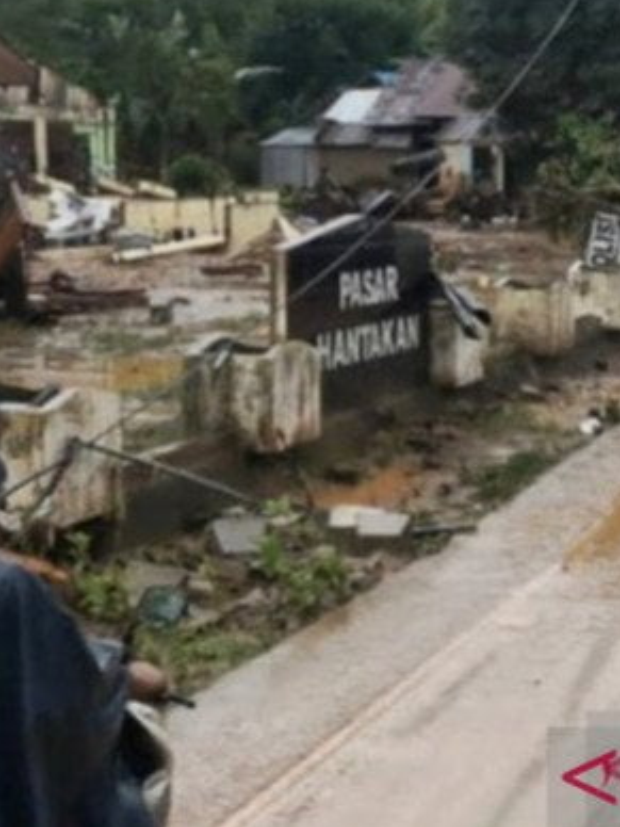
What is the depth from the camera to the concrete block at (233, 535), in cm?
1068.8
